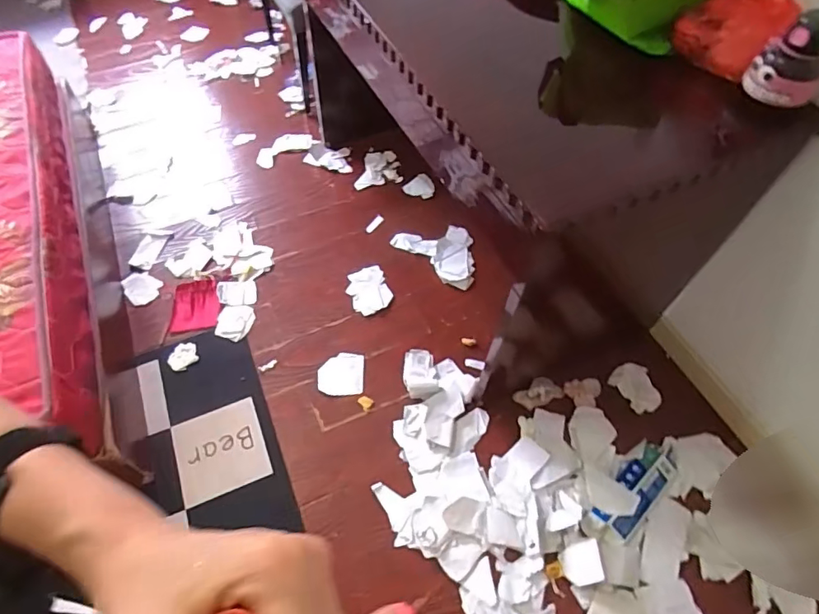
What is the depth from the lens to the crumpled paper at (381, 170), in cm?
180.2
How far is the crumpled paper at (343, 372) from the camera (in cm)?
138.5
